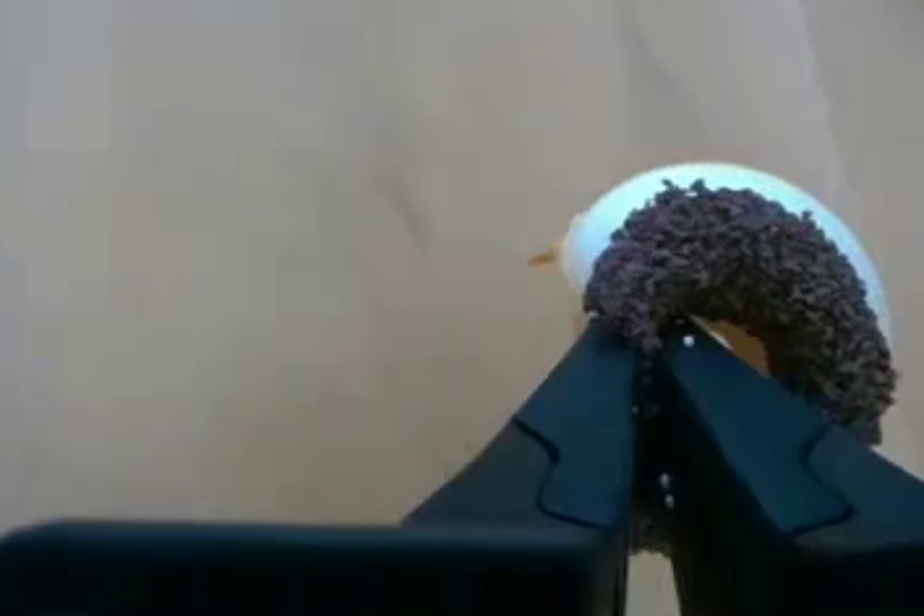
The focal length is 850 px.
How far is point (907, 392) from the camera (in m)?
0.18
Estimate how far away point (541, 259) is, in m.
0.16
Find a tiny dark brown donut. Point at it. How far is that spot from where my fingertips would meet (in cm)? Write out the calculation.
Where the fingertips would meet: at (613, 358), depth ≈ 11.0 cm
Tiny dark brown donut: at (716, 257), depth ≈ 10.3 cm
Forward = object depth − fingertip depth = 10.3 − 11.0 = -0.7 cm
Right of the fingertips ≈ 1.2 cm
Down from the fingertips ≈ -1.3 cm
Straight-line distance = √(forward² + right² + down²) = √((-0.7)² + 1.2² + (-1.3)²) = 1.9 cm
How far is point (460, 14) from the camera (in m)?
0.17
